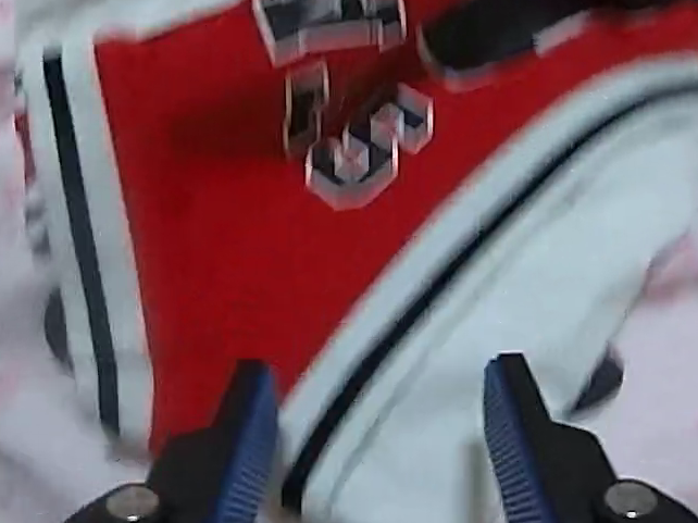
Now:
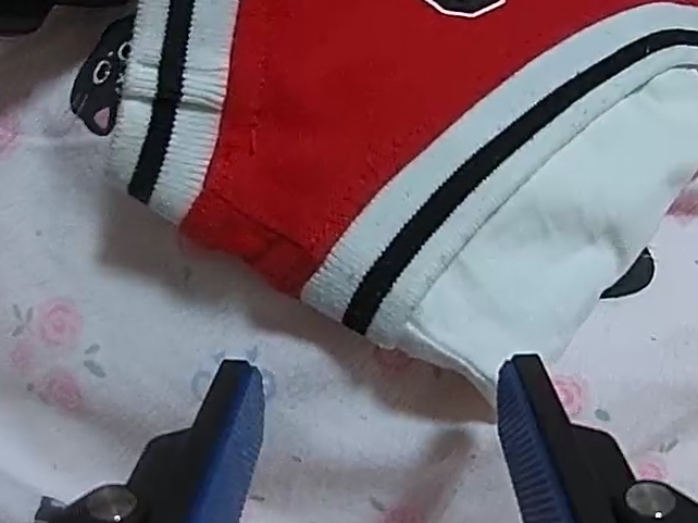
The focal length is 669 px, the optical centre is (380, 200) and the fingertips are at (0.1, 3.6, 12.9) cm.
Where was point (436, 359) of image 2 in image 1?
out of view
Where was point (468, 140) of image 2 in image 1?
[363, 337]
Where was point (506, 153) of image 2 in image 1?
[403, 340]
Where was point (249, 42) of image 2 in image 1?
[156, 302]
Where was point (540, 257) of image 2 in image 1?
[460, 420]
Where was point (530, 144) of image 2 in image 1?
[428, 322]
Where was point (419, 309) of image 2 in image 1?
[340, 497]
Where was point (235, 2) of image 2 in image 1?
[134, 270]
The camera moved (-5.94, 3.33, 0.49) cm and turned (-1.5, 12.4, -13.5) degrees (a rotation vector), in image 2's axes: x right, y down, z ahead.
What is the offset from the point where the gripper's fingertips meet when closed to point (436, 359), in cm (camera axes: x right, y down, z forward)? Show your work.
In image 1: out of view, so can't triangulate
Estimated depth ≈ 12.9 cm
Right of the camera = (x − centre x) × depth ÷ focal length = (436 − 380) × 12.9 ÷ 669 = 1.1 cm
Down from the camera = (y − centre y) × depth ÷ focal length = (359 − 200) × 12.9 ÷ 669 = 3.1 cm
Offset = (right, down, depth) − fingertips = (1.1, 3.1, 12.9) − (0.1, 3.6, 12.9) = (1.0, -0.5, 0.0) cm
Would the fingertips close on that exact spot? yes
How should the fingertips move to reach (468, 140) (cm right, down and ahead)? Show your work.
In image 1: (363, 337)
Lens distortion: small
With the camera's turn undone = (363, 337) rotated by (1.5, -12.4, 13.5) degrees = (186, 298)
Parallax in x = 186 − 468 = -282 px
Pixels from centre = 186 − 380 = -194 px
Depth = (focal length × move right − pixels from centre × move ahead) ÷ parallax = (669 × (-5.94) − (-194) × 0.49) ÷ (-282) = (-3973.86 − (-95.06)) ÷ (-282) = -3878.8 ÷ (-282) = 13.8 cm
Right of the camera = (x − centre x) × depth ÷ focal length = (468 − 380) × 13.8 ÷ 669 = 1.8 cm
Down from the camera = (y − centre y) × depth ÷ focal length = (140 − 200) × 13.8 ÷ 669 = -1.2 cm
Offset = (right, down, depth) − fingertips = (1.8, -1.2, 13.8) − (0.1, 3.6, 12.9) = (1.7, -4.8, 0.9) cm
Would the fingertips close on that exact spot? no
